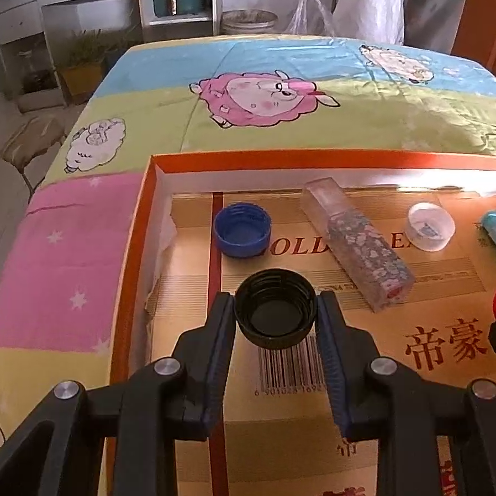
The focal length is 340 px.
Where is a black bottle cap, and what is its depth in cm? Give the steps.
Pixel: (275, 302)
Edge pixels: (275, 268), (275, 349)
Span in the image = 349 - 268 = 81 px
Actual span ≈ 3.0 cm
Distance from the camera = focal length · actual span / span in the image = 340 · 3.0 / 81 = 12.6 cm
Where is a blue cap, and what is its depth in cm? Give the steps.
Pixel: (241, 228)
Edge pixels: (212, 230), (270, 230)
Span in the image = 270 - 212 = 58 px
Actual span ≈ 3.0 cm
Distance from the camera = focal length · actual span / span in the image = 340 · 3.0 / 58 = 17.6 cm
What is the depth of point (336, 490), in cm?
10.3
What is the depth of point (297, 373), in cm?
13.4
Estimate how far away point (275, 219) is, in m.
0.195
